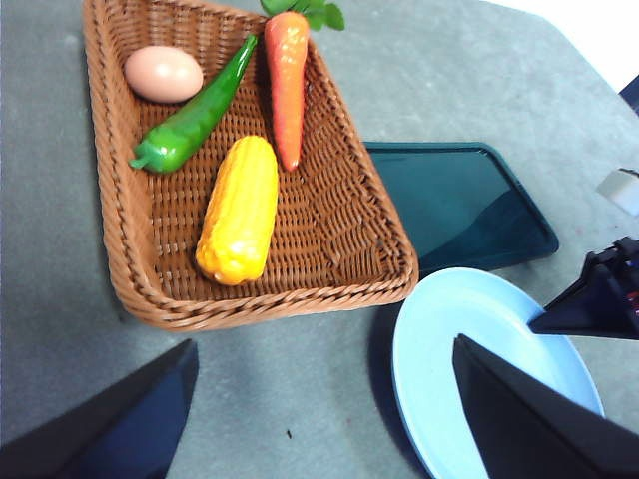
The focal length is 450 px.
Query: Width across the corn, please. Reply in plain English.
Result: My estimate is 46 mm.
Query: Compare the depth of the basket and the corn. Which is farther? Reply in plain English.
Result: The corn is the farther one.
Query: Quick check: how far is the corn @ (241, 210) from the basket @ (130, 239)? Reply in plain English.
Result: Approximately 73 mm.
Query: distance camera the carrot
Reply in plain English.
Result: 400 mm or so.
